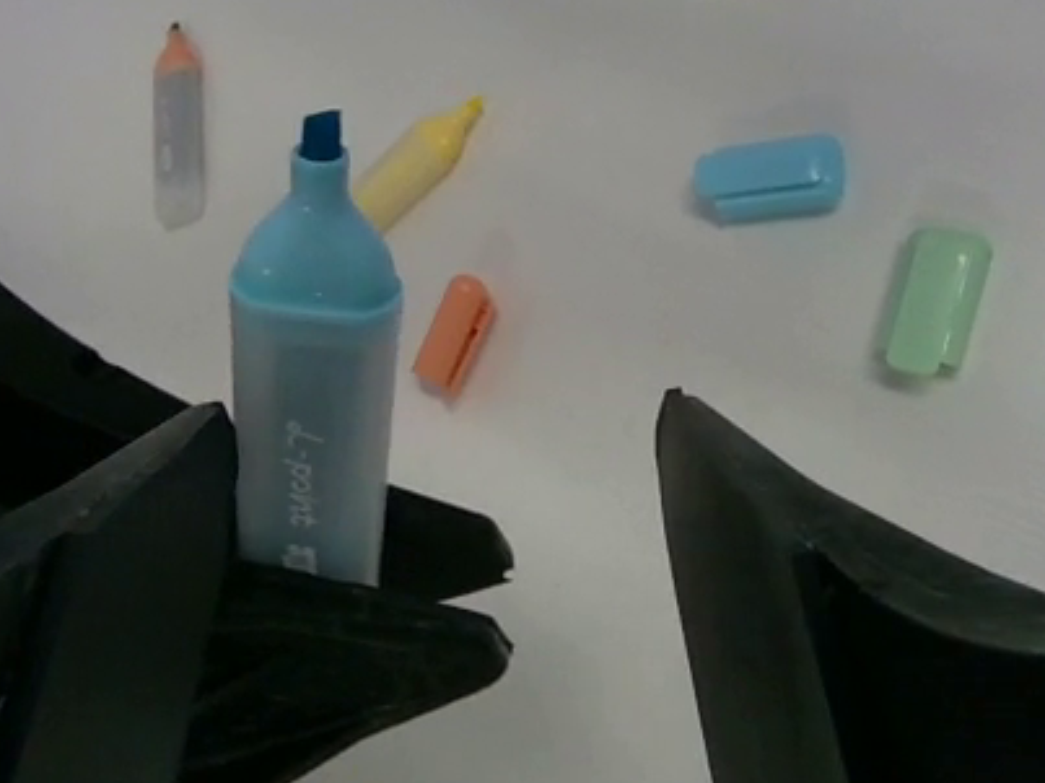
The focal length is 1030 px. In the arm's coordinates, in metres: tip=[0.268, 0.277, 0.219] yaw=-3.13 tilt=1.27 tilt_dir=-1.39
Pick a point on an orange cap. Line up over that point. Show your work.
Orange cap: pixel (462, 320)
Spot straight below the gripper: (446, 422)
Gap right in the picture ≈ -0.096 m
Gap up in the picture ≈ 0.082 m
Picture right, in the arm's axes = (cos(yaw), sin(yaw)) = (cos(-3.13), sin(-3.13)) = (-1.000, -0.012)
Picture up, in the arm's axes = (-sin(yaw), cos(yaw)) = (0.012, -1.000)
Move = gap right * picture right + gap up * picture up = -0.096 * (-1.000, -0.012) + 0.082 * (0.012, -1.000) = (0.097, -0.081) m
New position = tip + move = (0.268, 0.277) + (0.097, -0.081) = (0.365, 0.196) m
Distance to move = sqrt(0.097^2 + (-0.081)^2) = 0.126 m
Lined up before moving (within 0.02 m)? 0.126 >= 0.02, so no
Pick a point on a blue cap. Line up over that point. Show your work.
Blue cap: pixel (763, 180)
Spot straight below the gripper: (446, 422)
Gap right in the picture ≈ 0.013 m
Gap up in the picture ≈ 0.111 m
Picture right, in the arm's axes = (cos(yaw), sin(yaw)) = (cos(-3.13), sin(-3.13)) = (-1.000, -0.012)
Picture up, in the arm's axes = (-sin(yaw), cos(yaw)) = (0.012, -1.000)
Move = gap right * picture right + gap up * picture up = 0.013 * (-1.000, -0.012) + 0.111 * (0.012, -1.000) = (-0.012, -0.111) m
New position = tip + move = (0.268, 0.277) + (-0.012, -0.111) = (0.256, 0.166) m
Distance to move = sqrt((-0.012)^2 + (-0.111)^2) = 0.112 m
Lined up before moving (within 0.02 m)? 0.112 >= 0.02, so no
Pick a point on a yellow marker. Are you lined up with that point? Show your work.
Yellow marker: pixel (416, 164)
Spot straight below the gripper: (446, 422)
Gap right in the picture ≈ -0.117 m
Gap up in the picture ≈ 0.149 m
Picture right, in the arm's axes = (cos(yaw), sin(yaw)) = (cos(-3.13), sin(-3.13)) = (-1.000, -0.012)
Picture up, in the arm's axes = (-sin(yaw), cos(yaw)) = (0.012, -1.000)
Move = gap right * picture right + gap up * picture up = -0.117 * (-1.000, -0.012) + 0.149 * (0.012, -1.000) = (0.119, -0.148) m
New position = tip + move = (0.268, 0.277) + (0.119, -0.148) = (0.387, 0.129) m
Distance to move = sqrt(0.119^2 + (-0.148)^2) = 0.190 m
Lined up (within 0.02 m)? 0.190 >= 0.02, so no
